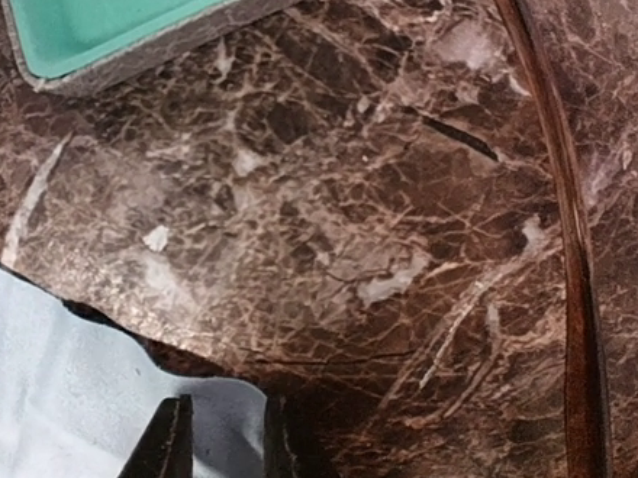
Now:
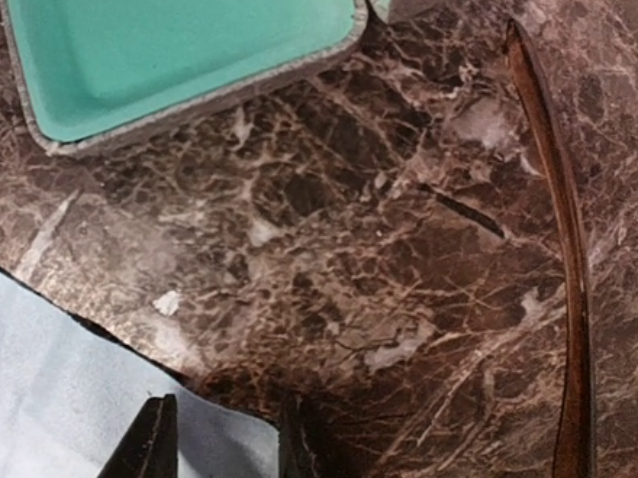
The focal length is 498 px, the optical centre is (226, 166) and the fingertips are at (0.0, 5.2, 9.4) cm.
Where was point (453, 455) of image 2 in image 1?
[459, 400]
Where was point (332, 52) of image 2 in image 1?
out of view
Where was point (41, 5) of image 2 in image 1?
out of view
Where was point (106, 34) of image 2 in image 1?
out of view
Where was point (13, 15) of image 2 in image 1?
out of view
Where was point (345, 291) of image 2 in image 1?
[334, 219]
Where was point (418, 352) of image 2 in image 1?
[414, 284]
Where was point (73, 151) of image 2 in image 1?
[58, 85]
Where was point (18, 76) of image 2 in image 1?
[9, 23]
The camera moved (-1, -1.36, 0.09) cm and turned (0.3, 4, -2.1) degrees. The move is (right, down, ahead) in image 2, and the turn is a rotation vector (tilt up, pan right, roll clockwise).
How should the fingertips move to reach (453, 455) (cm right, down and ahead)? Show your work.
Same point in image 1: (459, 400)
Lens distortion: too large to triangulate
Depth by eye ≈ 9.0 cm
Right of the camera ≈ 5.0 cm
Down from the camera ≈ 6.4 cm
From the fingertips = (right, down, depth) − fingertips = (5.0, 6.4, 9.0) − (0.0, 5.2, 9.4) = (5.0, 1.2, -0.4) cm
Between the fingers? maybe
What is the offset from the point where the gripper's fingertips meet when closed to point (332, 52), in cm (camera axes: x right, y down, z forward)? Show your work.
Same point in image 1: out of view, so can't triangulate
Depth by eye ≈ 8.2 cm
Right of the camera = (x − centre x) × depth / focal length = (332 − 226) × 8.2 / 498 = 1.7 cm
Down from the camera = (y − centre y) × depth / focal length = (52 − 166) × 8.2 / 498 = -1.9 cm
From the fingertips = (right, down, depth) − fingertips = (1.7, -1.9, 8.2) − (0.0, 5.2, 9.4) = (1.7, -7.1, -1.2) cm
Between the fingers? no
